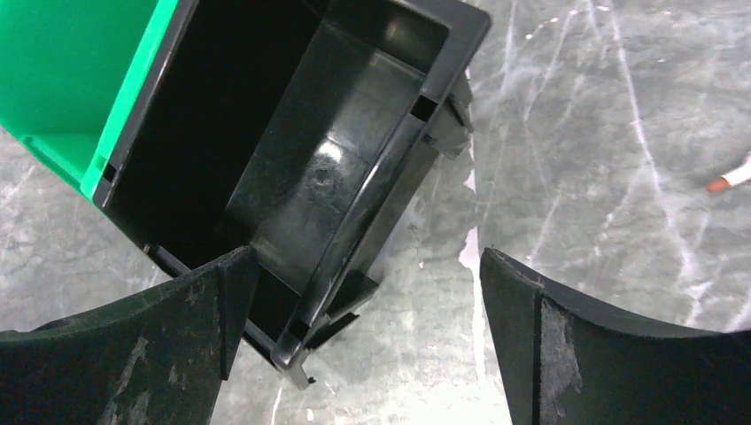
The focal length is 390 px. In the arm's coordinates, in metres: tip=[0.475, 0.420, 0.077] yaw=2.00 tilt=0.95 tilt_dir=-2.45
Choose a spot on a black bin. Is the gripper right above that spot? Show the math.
Black bin: pixel (298, 115)
Going straight down, the gripper lands at: (367, 258)
Offset right in the picture ≈ -0.067 m
Offset up in the picture ≈ 0.078 m
Picture right, in the arm's axes = (cos(yaw), sin(yaw)) = (cos(2.00), sin(2.00)) = (-0.416, 0.909)
Picture up, in the arm's axes = (-sin(yaw), cos(yaw)) = (-0.909, -0.416)
Move = offset right × picture right + offset up × picture up = -0.067 × (-0.416, 0.909) + 0.078 × (-0.909, -0.416) = (-0.043, -0.093) m
Target = tip + move = (0.475, 0.420) + (-0.043, -0.093) = (0.432, 0.327) m
Distance to move = √((-0.043)² + (-0.093)²) = 0.102 m
Lined up (within 0.02 m)? 0.102 ≥ 0.02, so no
